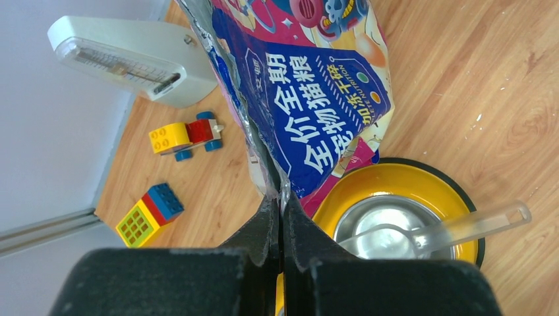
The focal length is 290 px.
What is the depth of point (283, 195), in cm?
12.9
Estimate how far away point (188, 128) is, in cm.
41.9
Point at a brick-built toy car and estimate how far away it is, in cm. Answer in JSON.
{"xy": [179, 136], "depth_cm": 40.2}
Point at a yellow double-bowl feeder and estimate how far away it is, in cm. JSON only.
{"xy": [397, 192], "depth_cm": 34.2}
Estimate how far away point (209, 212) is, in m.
0.49
